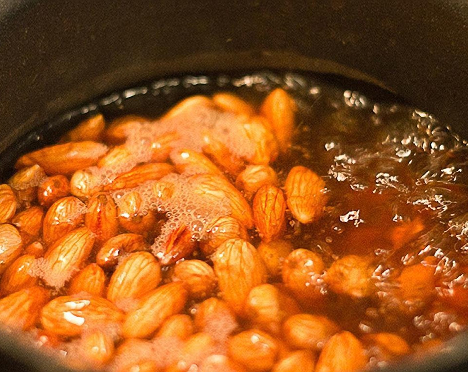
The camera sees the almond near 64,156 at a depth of 27 centimeters.
